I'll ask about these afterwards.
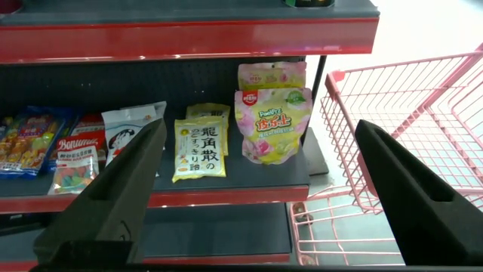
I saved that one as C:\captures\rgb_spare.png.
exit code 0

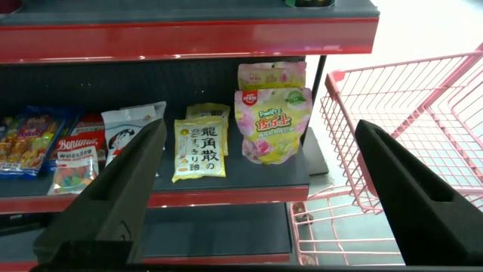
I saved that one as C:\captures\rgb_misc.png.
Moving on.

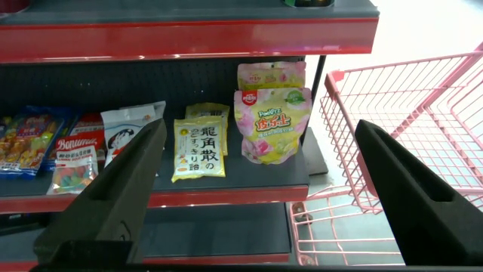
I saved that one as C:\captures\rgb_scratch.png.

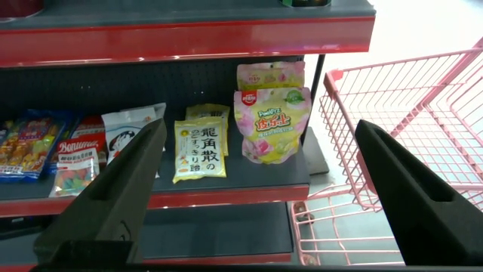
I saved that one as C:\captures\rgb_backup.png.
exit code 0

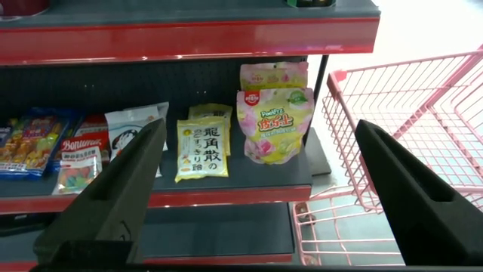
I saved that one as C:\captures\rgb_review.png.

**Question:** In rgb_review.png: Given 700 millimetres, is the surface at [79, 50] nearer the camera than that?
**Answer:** yes

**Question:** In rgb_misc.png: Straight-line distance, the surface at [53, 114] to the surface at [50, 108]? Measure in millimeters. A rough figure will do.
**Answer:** They're about 30 millimetres apart.

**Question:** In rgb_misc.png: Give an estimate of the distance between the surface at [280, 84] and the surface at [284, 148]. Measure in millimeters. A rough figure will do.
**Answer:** They're about 158 millimetres apart.

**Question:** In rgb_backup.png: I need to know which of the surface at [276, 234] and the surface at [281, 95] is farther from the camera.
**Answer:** The surface at [276, 234] is further.

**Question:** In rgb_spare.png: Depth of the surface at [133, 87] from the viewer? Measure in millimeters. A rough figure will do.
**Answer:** 717 millimetres.

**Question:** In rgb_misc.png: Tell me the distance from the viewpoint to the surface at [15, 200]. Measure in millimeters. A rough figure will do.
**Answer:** Estimated at 587 millimetres.

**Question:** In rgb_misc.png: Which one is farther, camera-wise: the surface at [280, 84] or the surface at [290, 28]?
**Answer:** The surface at [280, 84], I'd say.

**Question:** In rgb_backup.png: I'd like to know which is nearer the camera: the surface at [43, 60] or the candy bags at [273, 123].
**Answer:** The surface at [43, 60] is the nearer one.

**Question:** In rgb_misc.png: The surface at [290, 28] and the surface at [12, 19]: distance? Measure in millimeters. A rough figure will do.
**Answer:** Best guess: 302 millimetres.

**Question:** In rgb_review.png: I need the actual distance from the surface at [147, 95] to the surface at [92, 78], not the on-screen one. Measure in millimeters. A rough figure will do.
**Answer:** 154 millimetres

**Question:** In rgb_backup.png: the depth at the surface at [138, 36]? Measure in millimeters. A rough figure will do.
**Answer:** Estimated at 272 millimetres.

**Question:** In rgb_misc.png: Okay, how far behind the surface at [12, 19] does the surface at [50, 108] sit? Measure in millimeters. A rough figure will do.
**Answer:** The surface at [50, 108] is 456 millimetres farther back.

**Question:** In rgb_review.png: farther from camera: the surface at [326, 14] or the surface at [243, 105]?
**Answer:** The surface at [243, 105] lies farther out.

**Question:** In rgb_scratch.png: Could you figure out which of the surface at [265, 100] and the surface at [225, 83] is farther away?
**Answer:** The surface at [225, 83] is more distant.

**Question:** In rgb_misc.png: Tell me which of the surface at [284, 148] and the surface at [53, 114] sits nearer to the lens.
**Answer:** Going with the surface at [284, 148].

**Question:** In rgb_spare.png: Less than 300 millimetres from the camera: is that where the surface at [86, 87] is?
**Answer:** no

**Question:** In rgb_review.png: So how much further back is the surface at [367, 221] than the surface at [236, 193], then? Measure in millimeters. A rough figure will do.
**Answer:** Something like 535 millimetres.

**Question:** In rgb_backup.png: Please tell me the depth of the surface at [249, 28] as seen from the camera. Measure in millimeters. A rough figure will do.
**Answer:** Approximately 273 millimetres.

